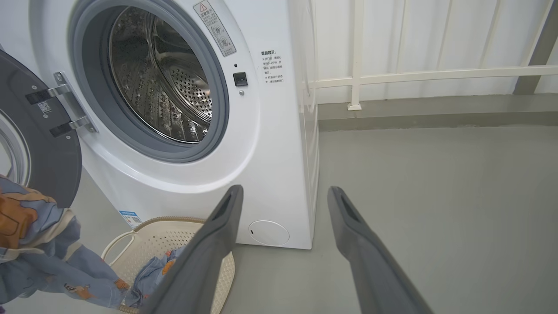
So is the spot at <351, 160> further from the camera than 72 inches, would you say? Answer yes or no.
No.
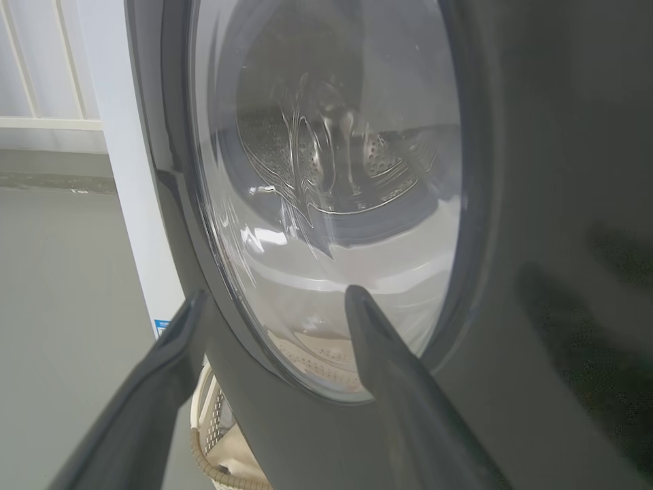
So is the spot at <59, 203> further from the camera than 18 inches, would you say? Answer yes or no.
Yes.
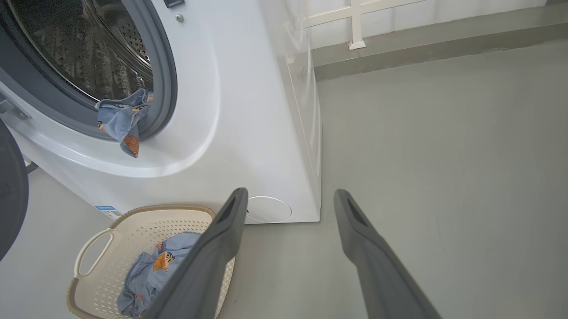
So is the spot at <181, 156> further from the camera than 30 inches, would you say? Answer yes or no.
No.
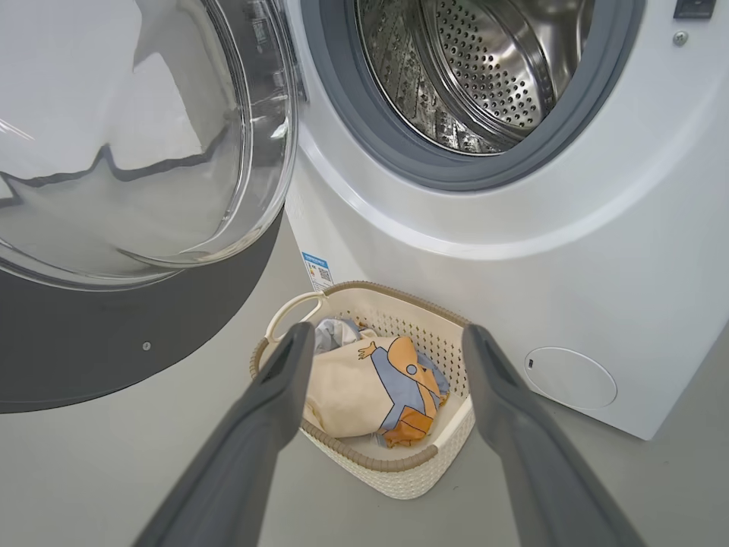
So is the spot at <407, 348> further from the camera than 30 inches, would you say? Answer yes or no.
No.
